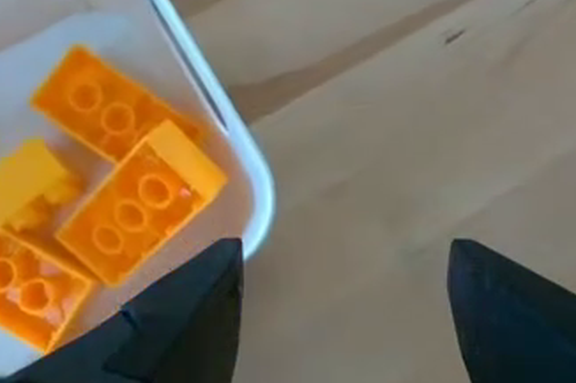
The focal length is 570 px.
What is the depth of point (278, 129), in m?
0.262
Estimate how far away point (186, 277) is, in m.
0.086
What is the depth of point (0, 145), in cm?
24.4
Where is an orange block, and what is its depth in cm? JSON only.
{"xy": [92, 101], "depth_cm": 22.9}
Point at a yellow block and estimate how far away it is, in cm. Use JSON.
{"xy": [25, 184], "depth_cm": 21.3}
